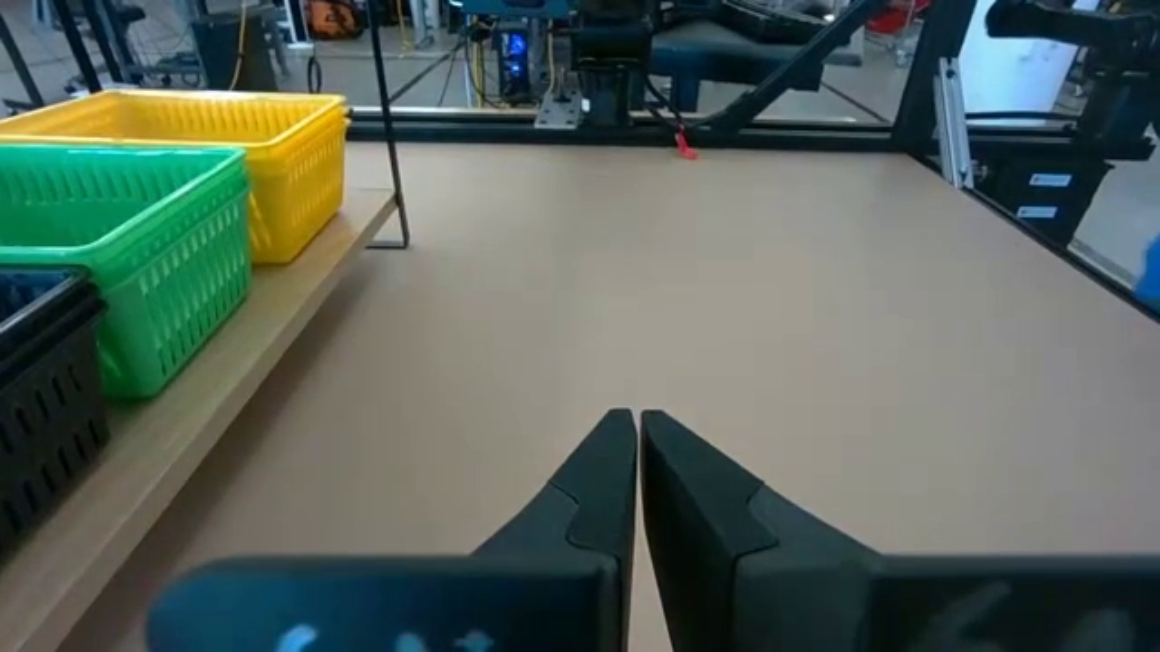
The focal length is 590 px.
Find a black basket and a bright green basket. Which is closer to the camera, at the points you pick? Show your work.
Black basket: pixel (55, 424), depth ≈ 20.2 cm
Bright green basket: pixel (127, 236), depth ≈ 22.7 cm
Comparison: 20.2 < 22.7
Closer to the camera: black basket
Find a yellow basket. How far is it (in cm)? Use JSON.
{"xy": [303, 163], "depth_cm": 36.2}
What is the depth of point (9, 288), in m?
0.206
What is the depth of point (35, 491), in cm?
19.7
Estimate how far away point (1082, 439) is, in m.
0.341
